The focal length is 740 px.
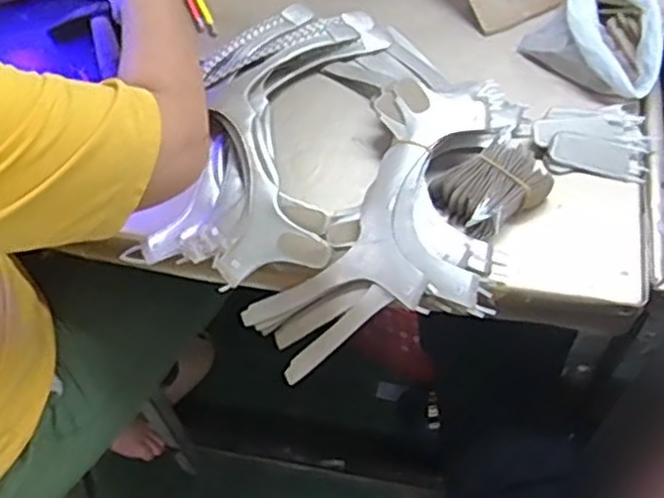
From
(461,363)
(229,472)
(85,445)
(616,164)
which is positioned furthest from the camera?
(229,472)

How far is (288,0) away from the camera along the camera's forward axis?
823 mm

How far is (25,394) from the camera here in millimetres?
654

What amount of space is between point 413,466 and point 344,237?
0.691 metres

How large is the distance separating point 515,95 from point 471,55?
7.2 cm

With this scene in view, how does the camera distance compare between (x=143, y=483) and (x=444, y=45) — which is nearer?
(x=444, y=45)

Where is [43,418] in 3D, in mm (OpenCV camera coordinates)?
(-262, 154, 676)

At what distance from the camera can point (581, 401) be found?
2.772 ft

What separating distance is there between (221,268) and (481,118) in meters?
0.264

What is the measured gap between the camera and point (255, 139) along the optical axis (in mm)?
661

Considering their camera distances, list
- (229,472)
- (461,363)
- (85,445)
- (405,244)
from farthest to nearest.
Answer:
1. (229,472)
2. (461,363)
3. (85,445)
4. (405,244)

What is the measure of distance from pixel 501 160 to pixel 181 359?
80.0cm

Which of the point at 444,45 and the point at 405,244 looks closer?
the point at 405,244

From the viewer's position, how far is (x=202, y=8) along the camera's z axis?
81.5cm

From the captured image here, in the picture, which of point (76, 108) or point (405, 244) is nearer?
point (76, 108)

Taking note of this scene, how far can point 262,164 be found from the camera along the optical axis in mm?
648

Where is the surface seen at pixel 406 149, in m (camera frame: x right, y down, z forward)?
(0.065, -0.087, 0.648)

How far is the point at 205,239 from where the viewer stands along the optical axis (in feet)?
2.110

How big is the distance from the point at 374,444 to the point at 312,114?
2.296 ft

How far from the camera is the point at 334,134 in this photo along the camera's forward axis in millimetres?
717

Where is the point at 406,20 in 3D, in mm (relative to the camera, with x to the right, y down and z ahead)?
(78, -240, 781)

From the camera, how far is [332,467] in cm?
121.2

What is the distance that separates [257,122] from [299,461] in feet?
2.381
